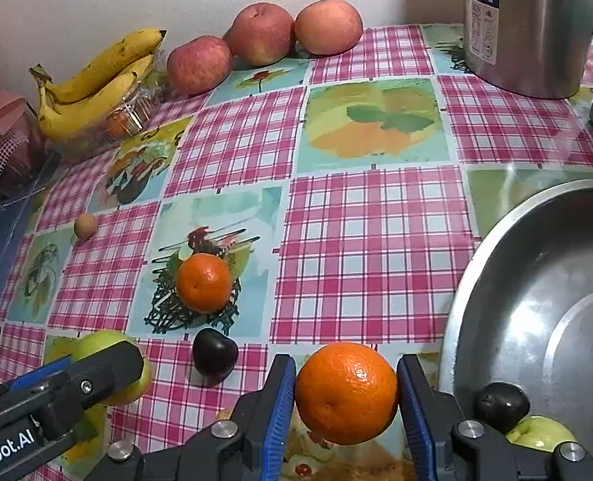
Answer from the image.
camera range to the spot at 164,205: 295 mm
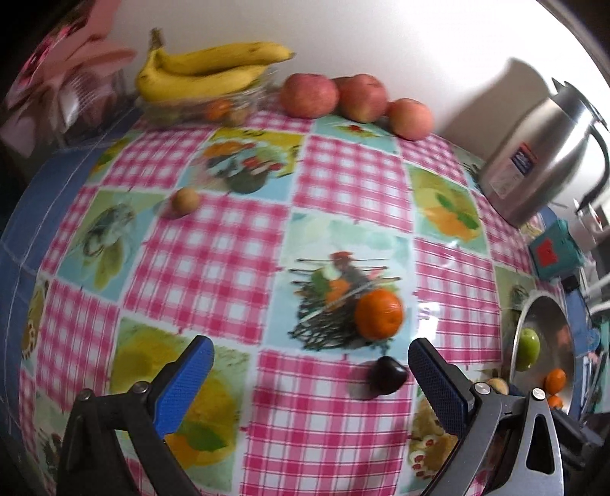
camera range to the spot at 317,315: 174 mm
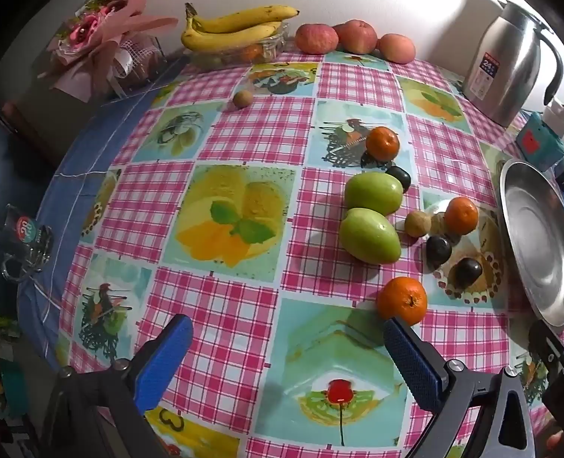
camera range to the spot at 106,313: 181 mm
